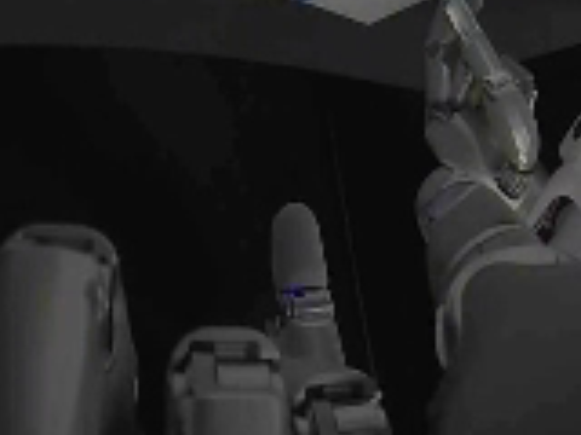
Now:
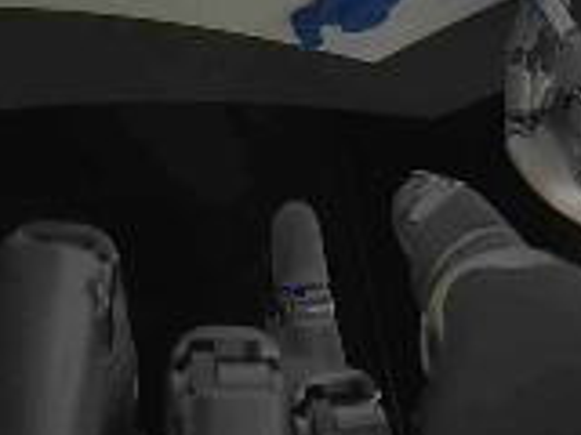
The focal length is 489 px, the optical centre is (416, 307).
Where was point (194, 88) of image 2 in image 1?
[180, 37]
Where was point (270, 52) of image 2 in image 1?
[260, 2]
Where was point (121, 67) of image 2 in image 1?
[104, 7]
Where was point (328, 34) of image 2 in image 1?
out of view
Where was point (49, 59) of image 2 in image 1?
out of view
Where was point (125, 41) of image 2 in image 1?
out of view
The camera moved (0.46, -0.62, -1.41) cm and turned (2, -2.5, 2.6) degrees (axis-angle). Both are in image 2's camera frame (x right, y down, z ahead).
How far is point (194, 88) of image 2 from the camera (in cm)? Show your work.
Same point in image 1: (180, 37)
Lens distortion: too large to triangulate
Estimated depth ≈ 38.3 cm
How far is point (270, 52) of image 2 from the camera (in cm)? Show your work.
Same point in image 1: (260, 2)
Lens distortion: too large to triangulate
Estimated depth ≈ 37.6 cm
